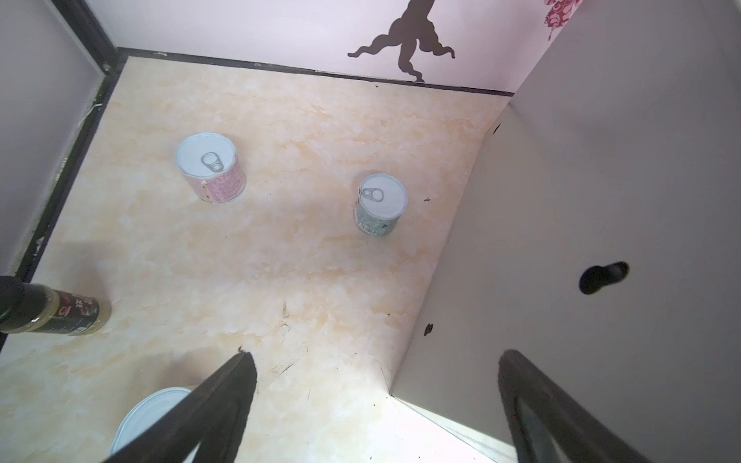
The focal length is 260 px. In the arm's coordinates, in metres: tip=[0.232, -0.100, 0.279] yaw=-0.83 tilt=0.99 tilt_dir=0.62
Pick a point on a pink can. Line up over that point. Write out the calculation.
Pink can: at (207, 161)
Spot straight below the gripper: (334, 374)
Error right in the picture ≈ -0.191 m
Error up in the picture ≈ 0.237 m
Picture right, in the arm's axes = (cos(yaw), sin(yaw)) = (cos(-0.83), sin(-0.83)) = (0.675, -0.738)
Picture up, in the arm's axes = (-sin(yaw), cos(yaw)) = (0.738, 0.675)
Move = error right · picture right + error up · picture up = -0.191 · (0.675, -0.738) + 0.237 · (0.738, 0.675) = (0.046, 0.301) m
Target = tip + move = (0.232, -0.100) + (0.046, 0.301) = (0.278, 0.201) m
Length of the move = √(0.046² + 0.301²) = 0.304 m
Lined up already (within 0.02 m)? 0.304 ≥ 0.02, so no
